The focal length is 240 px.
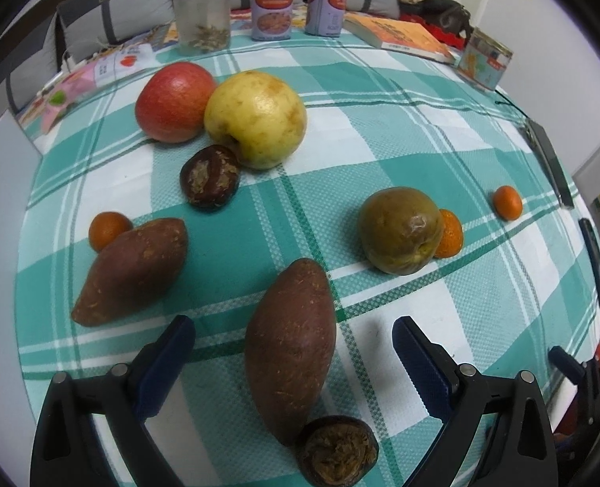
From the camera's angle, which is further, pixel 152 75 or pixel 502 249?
pixel 152 75

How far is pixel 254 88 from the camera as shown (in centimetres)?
11.5

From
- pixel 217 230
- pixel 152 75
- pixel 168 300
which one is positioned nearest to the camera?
pixel 168 300

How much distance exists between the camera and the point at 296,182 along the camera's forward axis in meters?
0.161

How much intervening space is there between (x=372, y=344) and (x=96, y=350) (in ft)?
0.552

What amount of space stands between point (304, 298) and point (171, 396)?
9.3cm

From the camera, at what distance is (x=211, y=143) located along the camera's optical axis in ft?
0.567

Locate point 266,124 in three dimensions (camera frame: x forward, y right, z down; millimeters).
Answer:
(122, -18, -65)

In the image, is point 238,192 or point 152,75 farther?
point 152,75

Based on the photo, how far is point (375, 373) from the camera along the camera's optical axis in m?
0.114

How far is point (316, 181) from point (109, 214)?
13.6cm

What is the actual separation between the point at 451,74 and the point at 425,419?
0.520 metres

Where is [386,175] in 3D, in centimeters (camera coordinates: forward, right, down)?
(17.2, 6.5, -5.1)

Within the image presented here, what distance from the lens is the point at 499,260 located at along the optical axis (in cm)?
15.1

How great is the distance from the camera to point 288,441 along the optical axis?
0.273 feet

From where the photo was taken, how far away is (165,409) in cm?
9.5

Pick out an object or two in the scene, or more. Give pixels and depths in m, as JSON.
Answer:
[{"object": "dark passion fruit", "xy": [336, 452], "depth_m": 0.075}, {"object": "yellow apple", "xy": [257, 119], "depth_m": 0.120}, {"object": "red apple", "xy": [173, 101], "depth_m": 0.130}, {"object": "sweet potato", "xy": [292, 351], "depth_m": 0.089}, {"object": "small orange", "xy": [108, 229], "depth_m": 0.110}, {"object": "brown-green fruit", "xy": [400, 230], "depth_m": 0.108}]

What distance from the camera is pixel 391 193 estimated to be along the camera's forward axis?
0.383 feet
